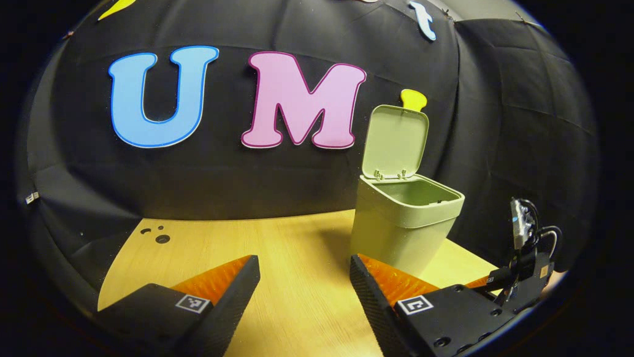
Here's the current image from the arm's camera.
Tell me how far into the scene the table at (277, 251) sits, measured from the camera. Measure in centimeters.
53.2

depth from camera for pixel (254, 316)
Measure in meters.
0.295

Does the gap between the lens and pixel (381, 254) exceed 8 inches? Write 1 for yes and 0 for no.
1

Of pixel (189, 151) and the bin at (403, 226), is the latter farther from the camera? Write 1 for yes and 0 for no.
0

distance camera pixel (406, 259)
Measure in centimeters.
35.4

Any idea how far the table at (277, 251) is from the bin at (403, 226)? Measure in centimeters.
37.4

